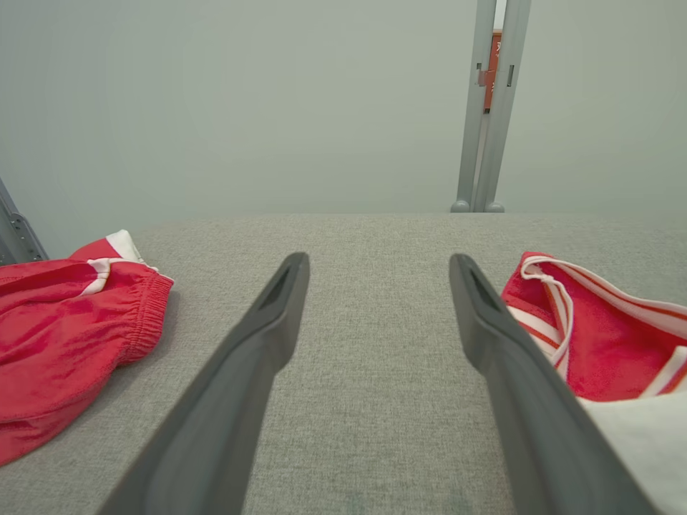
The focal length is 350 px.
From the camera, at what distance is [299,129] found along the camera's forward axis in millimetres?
665

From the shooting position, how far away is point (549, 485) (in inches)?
1.96

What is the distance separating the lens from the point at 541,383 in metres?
0.06

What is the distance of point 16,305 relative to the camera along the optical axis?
0.26 metres

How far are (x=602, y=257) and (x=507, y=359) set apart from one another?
308 millimetres

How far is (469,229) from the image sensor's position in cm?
36.5

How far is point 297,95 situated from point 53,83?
1.477 ft

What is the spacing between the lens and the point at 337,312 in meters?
0.27

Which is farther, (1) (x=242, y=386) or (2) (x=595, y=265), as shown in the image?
(2) (x=595, y=265)

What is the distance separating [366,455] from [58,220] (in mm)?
929

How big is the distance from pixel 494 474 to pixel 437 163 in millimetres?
604

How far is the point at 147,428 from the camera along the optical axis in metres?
0.20

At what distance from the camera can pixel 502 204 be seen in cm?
70.5

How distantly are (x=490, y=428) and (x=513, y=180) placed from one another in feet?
1.99

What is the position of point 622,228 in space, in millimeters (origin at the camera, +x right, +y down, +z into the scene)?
(297, -31, 348)

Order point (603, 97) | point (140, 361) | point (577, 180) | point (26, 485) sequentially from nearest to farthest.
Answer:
point (26, 485), point (140, 361), point (603, 97), point (577, 180)

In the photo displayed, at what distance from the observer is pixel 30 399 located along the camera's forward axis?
0.647ft

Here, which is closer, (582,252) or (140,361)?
(140,361)

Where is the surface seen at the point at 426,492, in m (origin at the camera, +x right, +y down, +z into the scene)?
(0.039, 0.112, 0.165)

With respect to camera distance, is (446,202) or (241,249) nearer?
(241,249)

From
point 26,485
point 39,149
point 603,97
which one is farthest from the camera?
point 39,149

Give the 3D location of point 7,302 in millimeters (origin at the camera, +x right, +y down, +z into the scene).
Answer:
(-240, 32, 258)

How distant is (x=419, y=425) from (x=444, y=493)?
3.4 centimetres
